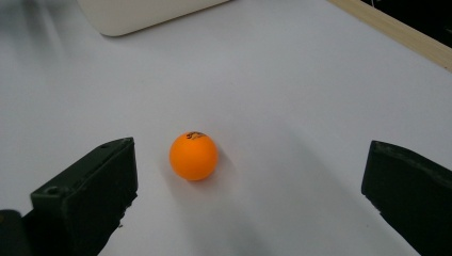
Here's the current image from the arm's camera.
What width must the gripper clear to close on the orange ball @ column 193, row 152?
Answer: 3.8 cm.
